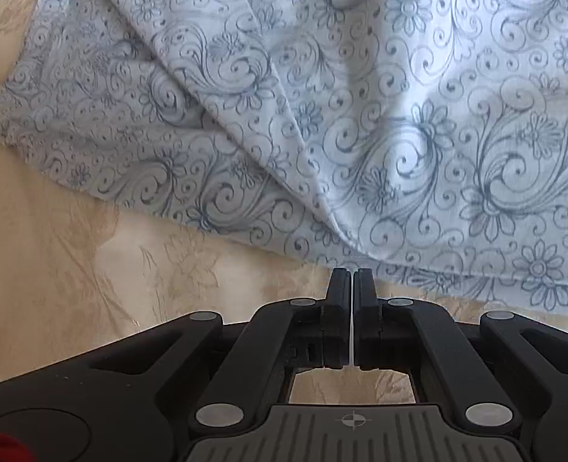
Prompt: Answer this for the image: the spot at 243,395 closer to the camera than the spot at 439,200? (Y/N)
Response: Y

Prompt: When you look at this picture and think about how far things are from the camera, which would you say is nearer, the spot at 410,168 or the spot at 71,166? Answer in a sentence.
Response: Measured from the camera, the closer of the spot at 410,168 and the spot at 71,166 is the spot at 410,168.

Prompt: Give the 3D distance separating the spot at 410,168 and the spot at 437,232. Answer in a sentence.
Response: Measured point to point, the spot at 410,168 and the spot at 437,232 are 1.1 inches apart.

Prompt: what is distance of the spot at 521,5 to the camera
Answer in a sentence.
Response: Along the camera's viewing axis, the spot at 521,5 is 6.9 inches out.

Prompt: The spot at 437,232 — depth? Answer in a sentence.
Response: Along the camera's viewing axis, the spot at 437,232 is 6.9 inches out.

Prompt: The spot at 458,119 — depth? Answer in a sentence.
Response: The spot at 458,119 appears at a camera distance of 7.1 inches.

